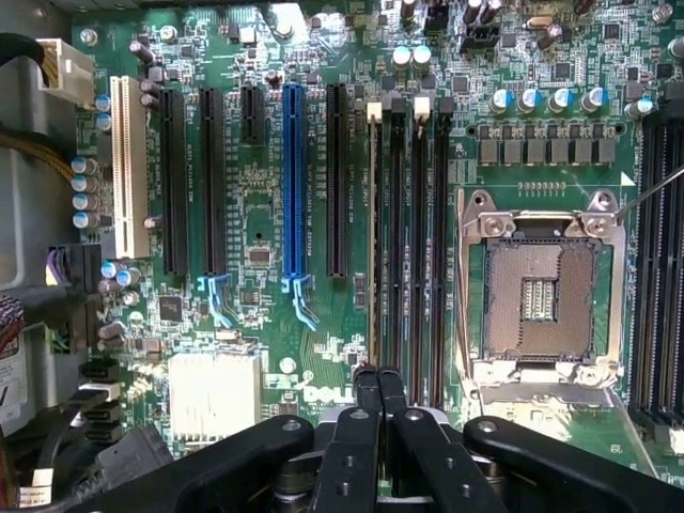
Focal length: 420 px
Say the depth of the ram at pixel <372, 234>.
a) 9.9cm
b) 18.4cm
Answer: b
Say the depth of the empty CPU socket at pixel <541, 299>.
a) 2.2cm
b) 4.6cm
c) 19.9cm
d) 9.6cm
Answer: c
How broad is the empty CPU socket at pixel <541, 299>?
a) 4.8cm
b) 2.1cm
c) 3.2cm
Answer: a
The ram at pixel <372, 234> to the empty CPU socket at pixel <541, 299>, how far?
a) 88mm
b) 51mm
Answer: a
